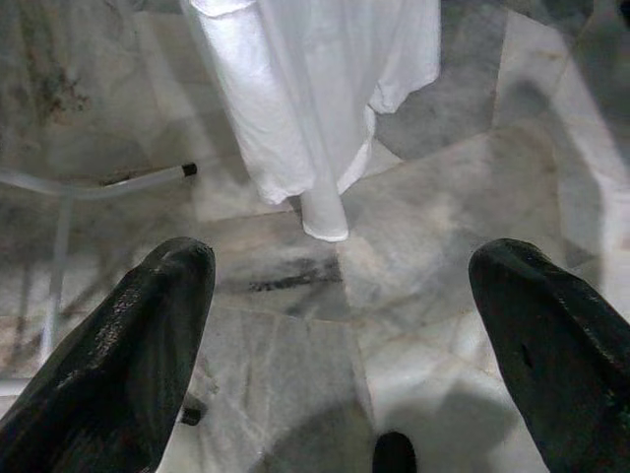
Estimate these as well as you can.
Along the camera's viewing axis, the spot at (380, 259) is 747 mm out.
Along the camera's viewing axis, the spot at (137, 125) is 914 mm out.
Along the camera's viewing axis, the spot at (433, 425) is 647 mm out.
Along the camera's viewing axis, the spot at (232, 426) is 691 mm out.
Along the camera's viewing axis, the spot at (124, 296) is 68 mm out.
Along the camera's viewing axis, the spot at (613, 319) is 63 mm out.
The Euclidean distance from the spot at (380, 259) to the spot at (433, 425) measures 292 mm.
